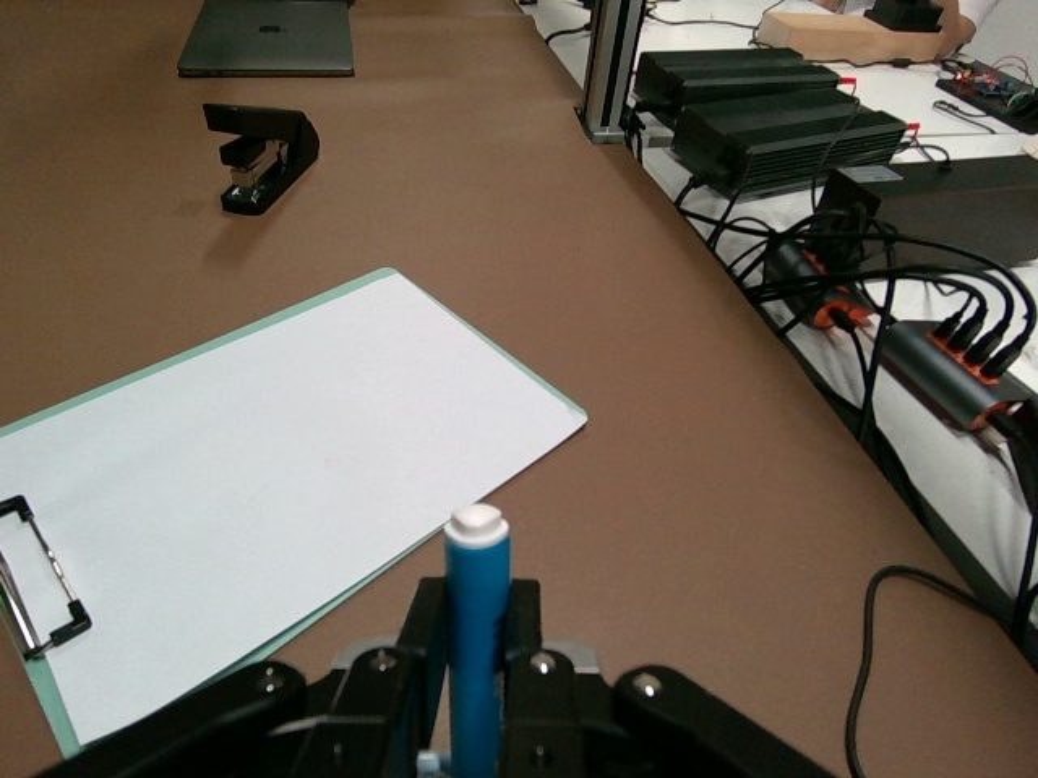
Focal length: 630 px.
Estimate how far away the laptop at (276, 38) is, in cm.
82.6
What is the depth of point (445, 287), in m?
0.50
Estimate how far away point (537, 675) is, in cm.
11.4
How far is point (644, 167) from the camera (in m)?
0.69
